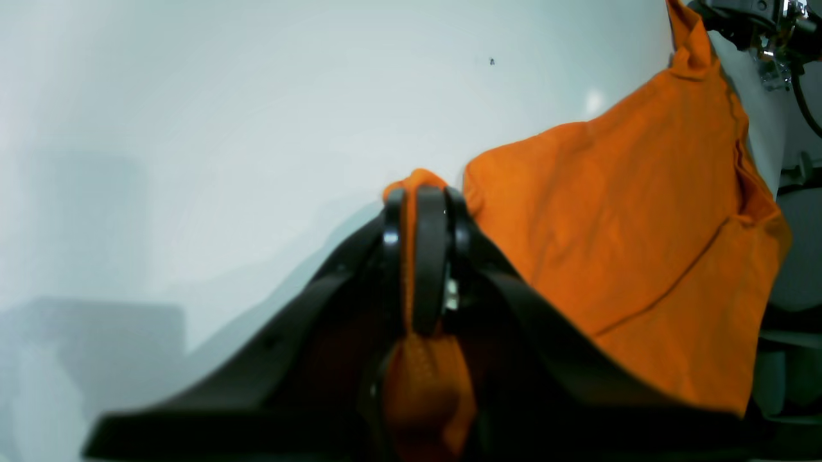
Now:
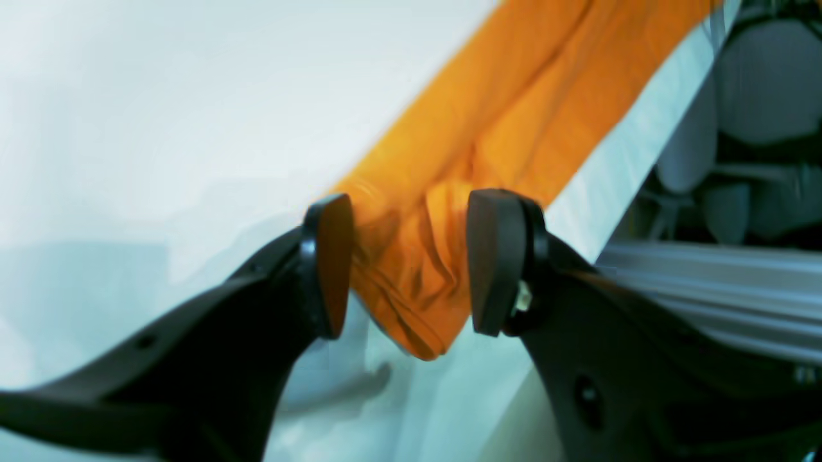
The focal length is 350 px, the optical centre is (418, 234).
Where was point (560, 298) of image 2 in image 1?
on the gripper
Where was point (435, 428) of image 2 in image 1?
out of view
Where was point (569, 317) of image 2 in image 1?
on the gripper
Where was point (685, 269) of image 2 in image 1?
out of view
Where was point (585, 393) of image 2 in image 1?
on the gripper
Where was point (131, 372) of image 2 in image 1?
on the gripper
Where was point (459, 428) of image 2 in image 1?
out of view
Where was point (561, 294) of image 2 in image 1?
on the gripper
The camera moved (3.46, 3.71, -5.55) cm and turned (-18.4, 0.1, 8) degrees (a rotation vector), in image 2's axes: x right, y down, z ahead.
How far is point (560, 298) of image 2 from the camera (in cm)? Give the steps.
Match in image 1: it moves with the camera, so can't triangulate
Depth by eye: about 8.2 cm
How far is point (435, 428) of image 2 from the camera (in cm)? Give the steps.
Match in image 1: out of view, so can't triangulate
Depth by eye: about 21.9 cm
